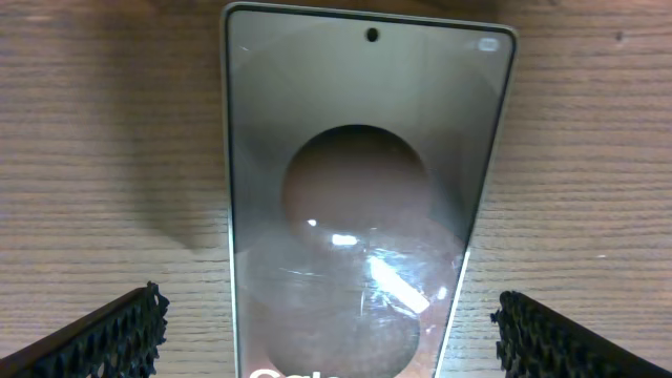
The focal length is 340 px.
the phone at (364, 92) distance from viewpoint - 94 millimeters.
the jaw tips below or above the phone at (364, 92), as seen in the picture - Below.
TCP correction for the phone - Right 8 millimeters and up 55 millimeters.
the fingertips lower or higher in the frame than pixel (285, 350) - Higher.
